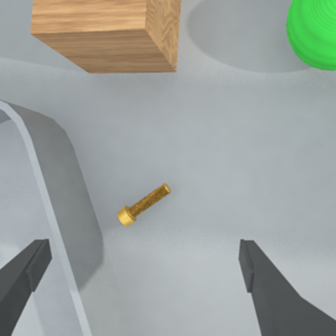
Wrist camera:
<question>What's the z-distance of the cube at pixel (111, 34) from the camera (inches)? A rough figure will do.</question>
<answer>Roughly 5 inches from the viewpoint.</answer>
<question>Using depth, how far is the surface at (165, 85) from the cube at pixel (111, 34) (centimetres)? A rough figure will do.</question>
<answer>~5 centimetres</answer>
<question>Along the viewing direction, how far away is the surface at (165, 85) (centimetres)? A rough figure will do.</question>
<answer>Its depth is about 17 centimetres.</answer>
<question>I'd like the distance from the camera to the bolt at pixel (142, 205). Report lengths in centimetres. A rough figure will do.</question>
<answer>Its depth is about 17 centimetres.</answer>
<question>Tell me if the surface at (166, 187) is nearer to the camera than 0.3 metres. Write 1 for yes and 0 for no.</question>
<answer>1</answer>
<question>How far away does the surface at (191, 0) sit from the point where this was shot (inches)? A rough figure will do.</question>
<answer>The surface at (191, 0) sits about 7 inches away.</answer>
